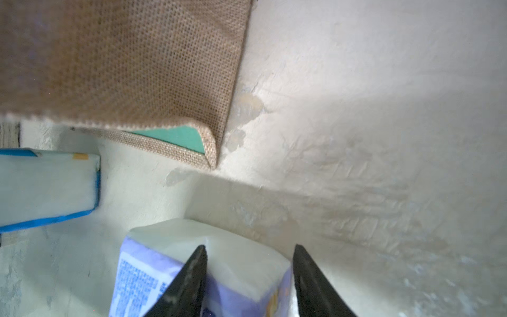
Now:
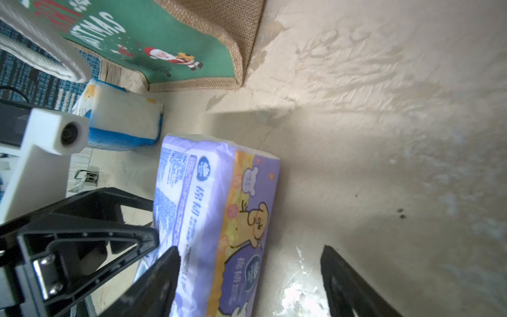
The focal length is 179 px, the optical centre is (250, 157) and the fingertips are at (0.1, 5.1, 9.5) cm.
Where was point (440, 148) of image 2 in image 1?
[450, 313]
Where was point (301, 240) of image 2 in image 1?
out of view
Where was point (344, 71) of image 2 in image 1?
[344, 192]
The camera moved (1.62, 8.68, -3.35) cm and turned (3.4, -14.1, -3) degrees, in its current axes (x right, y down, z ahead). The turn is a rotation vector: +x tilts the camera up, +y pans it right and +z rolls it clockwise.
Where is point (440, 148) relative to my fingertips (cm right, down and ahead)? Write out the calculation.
In image 1: (450, 313)
Lens distortion: small
Without the rotation = (450, 313) rotated by (-3.4, 14.1, 3) degrees = (601, 428)
Disparity in y = 428 − 148 = 280 px
Pixels from centre = 428 − 157 = 271 px
Depth = (focal length × move down − pixels from centre × move ahead) ÷ disparity = (179 × 8.68 − 271 × (-3.35)) ÷ 280 = (1553.72 − (-907.85)) ÷ 280 = 2461.57 ÷ 280 = 8.8 cm
Right of the camera = (x − centre x) × depth ÷ focal length = (440 − 250) × 8.8 ÷ 179 = 9.3 cm
Down from the camera = (y − centre y) × depth ÷ focal length = (148 − 157) × 8.8 ÷ 179 = -0.4 cm
Offset = (right, down, depth) − fingertips = (9.3, -0.4, 8.8) − (0.1, 5.1, 9.5) = (9.2, -5.5, -0.7) cm
If I closed now, would that point be between the fingertips? no
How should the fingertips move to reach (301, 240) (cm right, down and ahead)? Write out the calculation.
In image 1: out of view, so can't triangulate
Depth ≈ 12.7 cm
Right of the camera ≈ 3.6 cm
Down from the camera ≈ 5.5 cm
Offset = (right, down, depth) − fingertips = (3.6, 5.5, 12.7) − (0.1, 5.1, 9.5) = (3.5, 0.4, 3.2) cm
If I closed now, would that point be between the fingertips? no
